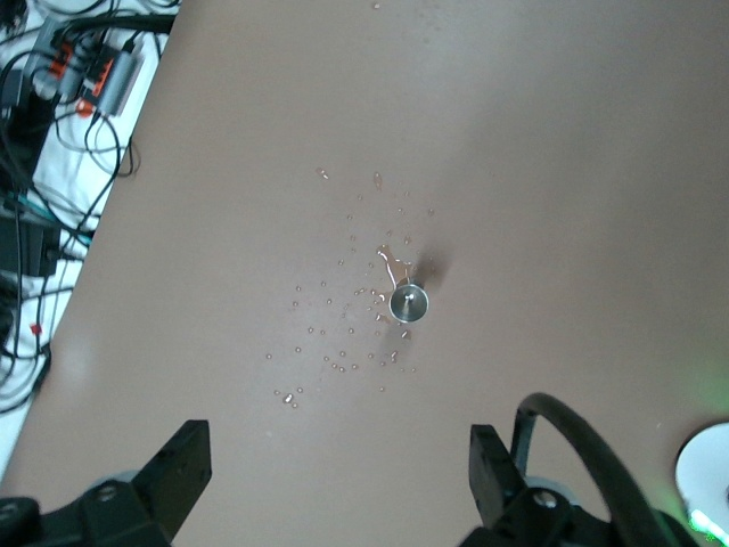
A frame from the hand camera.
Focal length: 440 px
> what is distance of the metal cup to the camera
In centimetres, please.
56.2 cm
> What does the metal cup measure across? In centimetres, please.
4.7 cm
